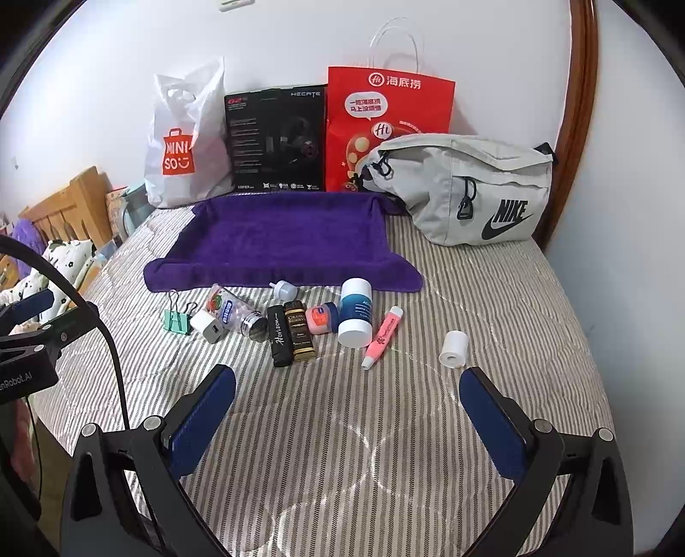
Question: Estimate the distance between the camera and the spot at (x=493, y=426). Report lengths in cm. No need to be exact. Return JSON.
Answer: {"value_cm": 7}

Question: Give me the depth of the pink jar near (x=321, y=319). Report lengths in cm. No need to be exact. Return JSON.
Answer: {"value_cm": 29}

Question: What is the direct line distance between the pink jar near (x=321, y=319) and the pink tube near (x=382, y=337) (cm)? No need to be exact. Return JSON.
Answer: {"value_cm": 7}

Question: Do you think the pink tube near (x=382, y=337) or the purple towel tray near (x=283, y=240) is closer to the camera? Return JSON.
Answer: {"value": "pink tube"}

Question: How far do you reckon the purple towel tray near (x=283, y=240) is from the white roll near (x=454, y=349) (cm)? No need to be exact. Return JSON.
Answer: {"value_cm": 30}

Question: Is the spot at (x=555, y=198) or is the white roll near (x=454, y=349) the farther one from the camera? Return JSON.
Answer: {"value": "spot at (x=555, y=198)"}

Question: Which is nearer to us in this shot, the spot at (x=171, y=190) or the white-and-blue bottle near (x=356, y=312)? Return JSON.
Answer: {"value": "white-and-blue bottle near (x=356, y=312)"}

